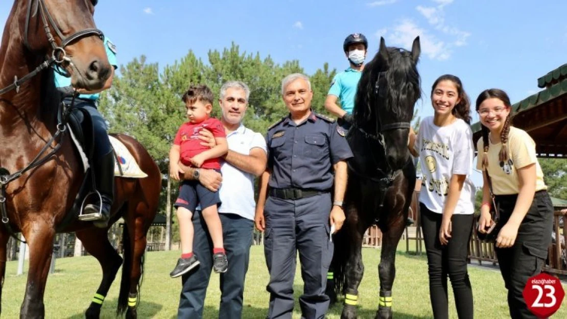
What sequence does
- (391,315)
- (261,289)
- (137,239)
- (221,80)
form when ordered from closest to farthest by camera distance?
(391,315) < (137,239) < (261,289) < (221,80)

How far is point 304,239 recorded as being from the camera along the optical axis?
3.61 meters

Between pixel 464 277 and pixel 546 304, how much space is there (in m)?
1.00

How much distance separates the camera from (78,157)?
3641 mm

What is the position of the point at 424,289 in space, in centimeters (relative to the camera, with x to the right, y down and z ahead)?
(259, 239, 819)

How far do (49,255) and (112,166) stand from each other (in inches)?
43.7

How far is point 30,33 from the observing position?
3.07 meters

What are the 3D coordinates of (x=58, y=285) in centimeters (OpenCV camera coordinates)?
(-475, 267, 943)

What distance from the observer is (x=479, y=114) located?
3545 mm

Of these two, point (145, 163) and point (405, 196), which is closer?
point (405, 196)

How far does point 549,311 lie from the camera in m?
2.70

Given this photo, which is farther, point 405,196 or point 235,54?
point 235,54

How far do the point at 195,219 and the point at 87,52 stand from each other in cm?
152

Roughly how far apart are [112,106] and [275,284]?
102 feet

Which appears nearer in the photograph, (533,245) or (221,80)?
(533,245)

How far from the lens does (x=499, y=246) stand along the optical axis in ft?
11.0

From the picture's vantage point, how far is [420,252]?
18594mm

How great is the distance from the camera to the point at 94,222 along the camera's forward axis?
12.9ft

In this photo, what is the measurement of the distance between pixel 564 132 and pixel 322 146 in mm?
8150

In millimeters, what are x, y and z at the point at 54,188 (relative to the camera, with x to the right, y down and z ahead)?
(-1689, 215, 3295)

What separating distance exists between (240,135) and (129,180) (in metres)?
2.27

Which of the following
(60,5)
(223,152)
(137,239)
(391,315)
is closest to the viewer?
(60,5)

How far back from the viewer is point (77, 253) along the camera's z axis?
30.7 metres
